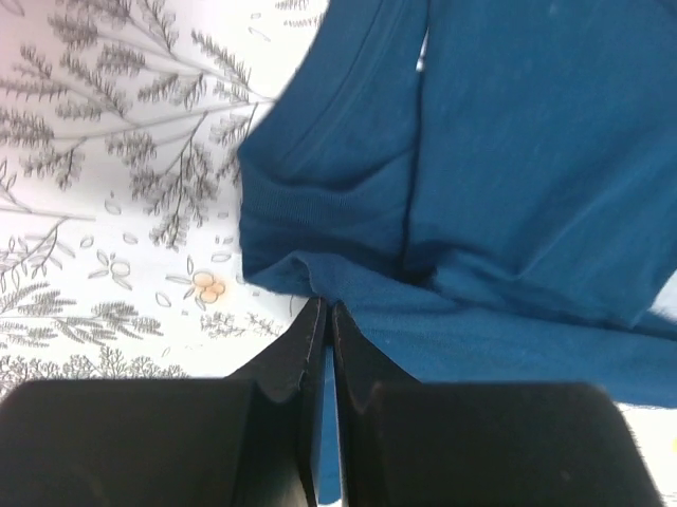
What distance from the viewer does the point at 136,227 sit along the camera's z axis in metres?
0.180

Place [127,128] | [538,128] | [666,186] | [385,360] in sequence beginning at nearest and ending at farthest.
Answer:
[385,360], [127,128], [538,128], [666,186]

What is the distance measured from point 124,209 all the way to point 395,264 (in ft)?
0.413

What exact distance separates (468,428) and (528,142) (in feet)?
0.612

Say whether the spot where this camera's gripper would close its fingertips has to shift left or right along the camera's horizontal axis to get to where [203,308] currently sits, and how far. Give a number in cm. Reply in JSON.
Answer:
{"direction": "left", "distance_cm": 6.1}

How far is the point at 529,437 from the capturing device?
3.1 centimetres

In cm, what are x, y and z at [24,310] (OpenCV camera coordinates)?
(-14.1, 2.4, 19.0)

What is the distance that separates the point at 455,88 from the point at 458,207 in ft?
0.175

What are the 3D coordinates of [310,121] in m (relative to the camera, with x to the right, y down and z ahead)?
(-0.008, -0.056, 0.170)

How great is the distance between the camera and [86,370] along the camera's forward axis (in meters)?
0.210

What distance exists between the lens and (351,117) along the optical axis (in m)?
0.172

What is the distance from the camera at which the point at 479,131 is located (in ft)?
0.592

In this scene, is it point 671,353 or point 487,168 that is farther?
point 671,353

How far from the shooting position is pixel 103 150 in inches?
6.43

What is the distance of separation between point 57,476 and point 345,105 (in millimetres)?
163

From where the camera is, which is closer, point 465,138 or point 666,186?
point 465,138

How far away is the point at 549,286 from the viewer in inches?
8.78

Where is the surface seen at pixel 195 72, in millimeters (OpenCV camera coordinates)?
(-51, -70, 156)

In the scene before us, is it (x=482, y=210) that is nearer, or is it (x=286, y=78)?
(x=286, y=78)

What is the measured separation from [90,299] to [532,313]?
0.748 ft

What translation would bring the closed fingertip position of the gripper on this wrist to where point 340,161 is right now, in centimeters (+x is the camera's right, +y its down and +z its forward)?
(0.6, -6.0, 3.0)

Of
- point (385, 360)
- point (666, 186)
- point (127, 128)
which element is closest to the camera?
point (385, 360)

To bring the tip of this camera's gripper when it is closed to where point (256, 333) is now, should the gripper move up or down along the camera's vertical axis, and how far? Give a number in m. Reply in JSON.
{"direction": "down", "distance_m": 0.021}

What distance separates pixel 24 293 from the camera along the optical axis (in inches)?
7.31

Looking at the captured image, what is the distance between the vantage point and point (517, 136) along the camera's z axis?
18.5cm

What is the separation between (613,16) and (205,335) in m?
0.231

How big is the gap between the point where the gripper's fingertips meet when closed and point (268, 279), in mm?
57
